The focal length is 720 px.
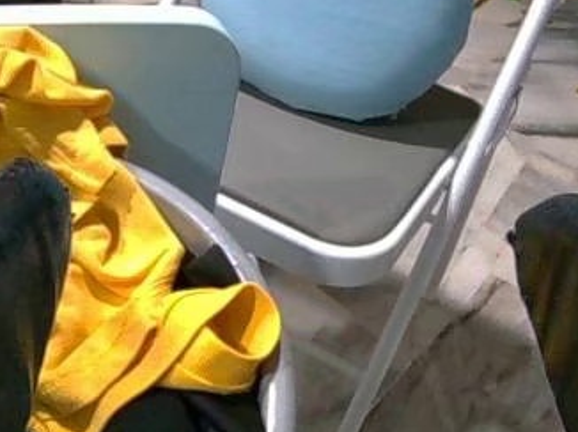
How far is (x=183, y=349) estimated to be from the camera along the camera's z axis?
323 millimetres

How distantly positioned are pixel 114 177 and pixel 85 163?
19 mm

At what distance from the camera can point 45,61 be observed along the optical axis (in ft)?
1.343

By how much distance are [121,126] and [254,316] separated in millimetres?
205

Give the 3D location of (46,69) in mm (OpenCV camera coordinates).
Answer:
(-133, -80, 381)

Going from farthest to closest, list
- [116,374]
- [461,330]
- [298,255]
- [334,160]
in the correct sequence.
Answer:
[461,330]
[334,160]
[298,255]
[116,374]

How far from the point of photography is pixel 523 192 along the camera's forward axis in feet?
4.750

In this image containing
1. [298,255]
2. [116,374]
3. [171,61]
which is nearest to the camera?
[116,374]

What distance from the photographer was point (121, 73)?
463mm

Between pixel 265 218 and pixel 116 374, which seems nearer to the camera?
pixel 116 374

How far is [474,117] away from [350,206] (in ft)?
0.846

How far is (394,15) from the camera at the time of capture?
0.745 metres

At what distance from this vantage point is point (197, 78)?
485mm

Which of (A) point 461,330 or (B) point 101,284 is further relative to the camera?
(A) point 461,330

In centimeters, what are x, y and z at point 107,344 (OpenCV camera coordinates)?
(-8.9, 6.3, 34.3)

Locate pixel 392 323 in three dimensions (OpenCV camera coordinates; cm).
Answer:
(12.0, 12.6, 84.9)

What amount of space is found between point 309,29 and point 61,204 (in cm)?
70.9

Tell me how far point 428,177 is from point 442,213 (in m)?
0.059

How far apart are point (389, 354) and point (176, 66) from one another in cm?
50.4

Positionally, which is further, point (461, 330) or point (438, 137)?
point (461, 330)

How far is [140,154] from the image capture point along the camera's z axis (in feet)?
1.659

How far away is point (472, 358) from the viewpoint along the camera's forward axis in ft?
3.719

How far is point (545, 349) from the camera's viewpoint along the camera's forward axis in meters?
0.100
